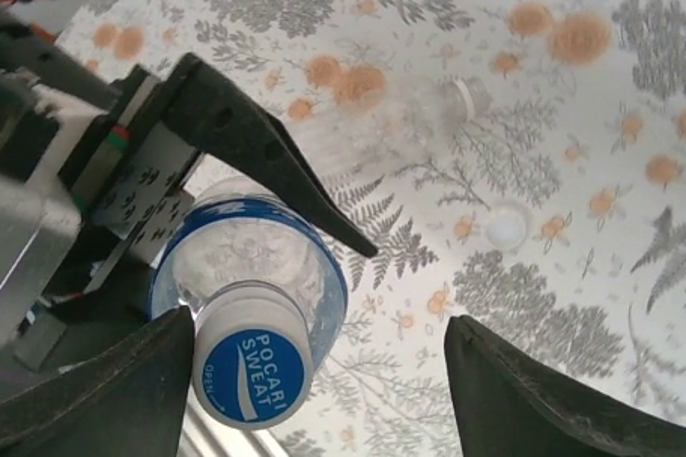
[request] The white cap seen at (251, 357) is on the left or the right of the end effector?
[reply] left
